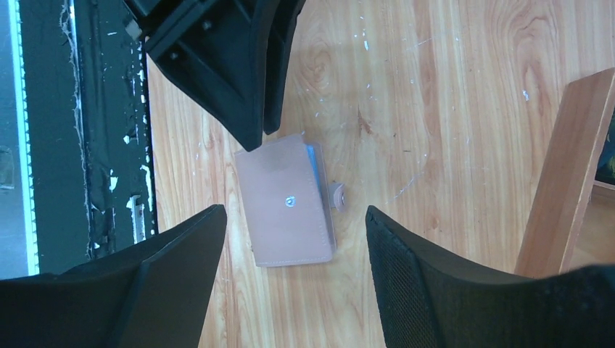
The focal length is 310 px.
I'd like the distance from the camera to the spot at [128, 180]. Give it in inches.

11.9 in.

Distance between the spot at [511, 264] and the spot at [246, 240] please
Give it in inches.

9.7 in.

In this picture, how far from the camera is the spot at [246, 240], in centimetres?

29.5 cm.

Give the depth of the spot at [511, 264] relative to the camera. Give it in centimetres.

28.3 cm.

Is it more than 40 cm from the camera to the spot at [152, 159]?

No.

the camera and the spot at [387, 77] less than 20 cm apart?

No.

